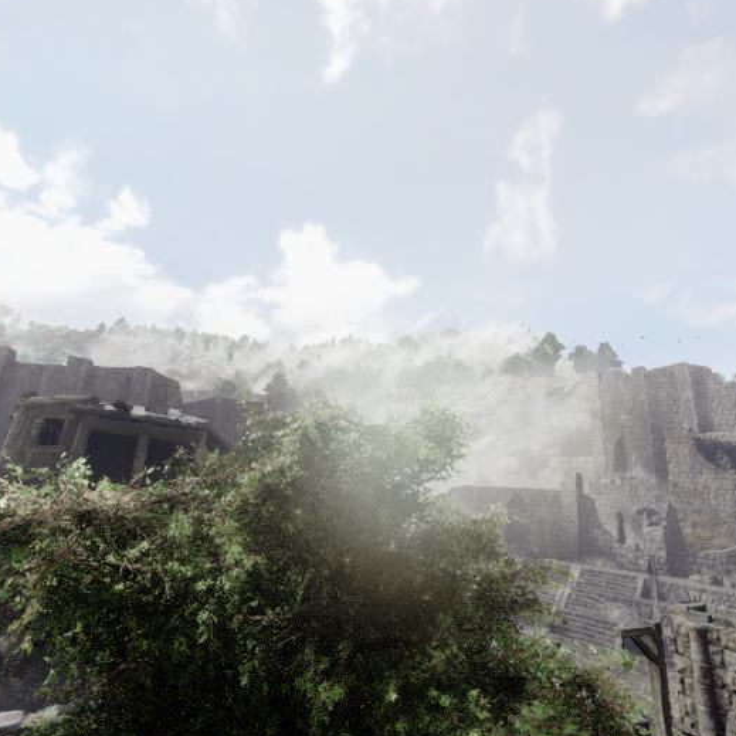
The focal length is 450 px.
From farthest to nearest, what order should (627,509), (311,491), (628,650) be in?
(627,509) > (628,650) > (311,491)

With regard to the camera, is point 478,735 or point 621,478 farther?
point 621,478

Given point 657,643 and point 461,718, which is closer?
point 461,718

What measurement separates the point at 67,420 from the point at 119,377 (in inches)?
626

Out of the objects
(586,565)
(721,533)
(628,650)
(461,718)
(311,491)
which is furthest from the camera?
(721,533)

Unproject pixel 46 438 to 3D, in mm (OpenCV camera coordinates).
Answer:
(-15861, 3429, 22692)

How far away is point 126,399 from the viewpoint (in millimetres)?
32613

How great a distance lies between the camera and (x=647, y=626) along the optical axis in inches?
489

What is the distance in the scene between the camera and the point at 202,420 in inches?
829

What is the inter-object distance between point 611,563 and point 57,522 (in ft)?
120

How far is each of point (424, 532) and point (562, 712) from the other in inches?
144

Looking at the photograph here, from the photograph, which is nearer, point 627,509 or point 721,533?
point 721,533

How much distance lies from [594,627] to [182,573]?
28683 millimetres

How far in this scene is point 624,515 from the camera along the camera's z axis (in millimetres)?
46987

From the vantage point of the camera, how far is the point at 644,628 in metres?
12.3

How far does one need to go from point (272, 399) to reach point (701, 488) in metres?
36.8

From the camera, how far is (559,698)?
12.3ft

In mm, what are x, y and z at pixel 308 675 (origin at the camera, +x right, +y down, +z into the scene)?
(-492, 2519, 3888)

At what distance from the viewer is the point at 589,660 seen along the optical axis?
2260 centimetres

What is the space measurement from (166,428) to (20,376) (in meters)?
19.3

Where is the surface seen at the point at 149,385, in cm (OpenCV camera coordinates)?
(-1572, 114, 3286)

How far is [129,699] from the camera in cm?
510

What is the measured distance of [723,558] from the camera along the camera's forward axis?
2858 centimetres
